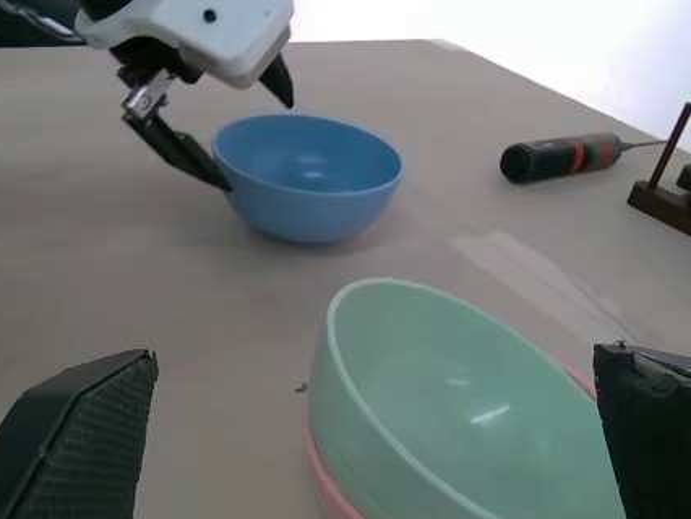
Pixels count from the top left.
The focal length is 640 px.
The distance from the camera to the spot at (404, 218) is 47.9 cm.
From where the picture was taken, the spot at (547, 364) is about 28.1 cm away.
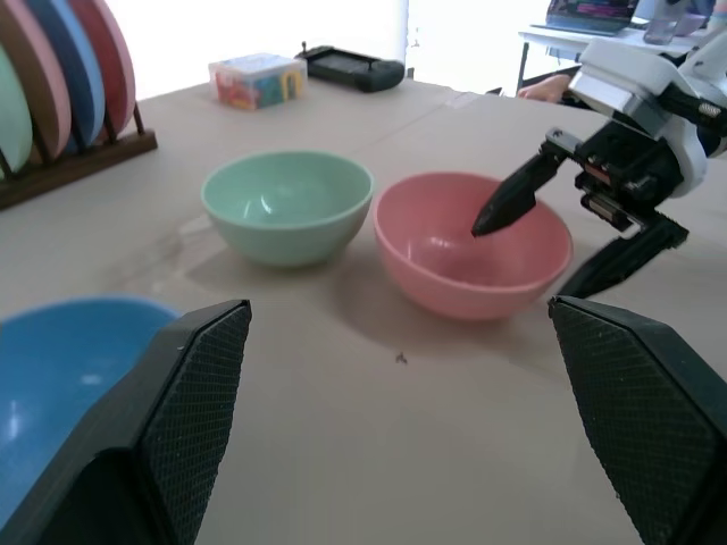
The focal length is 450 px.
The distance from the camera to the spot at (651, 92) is 22.1 cm.
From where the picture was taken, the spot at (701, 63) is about 24.5 cm away.
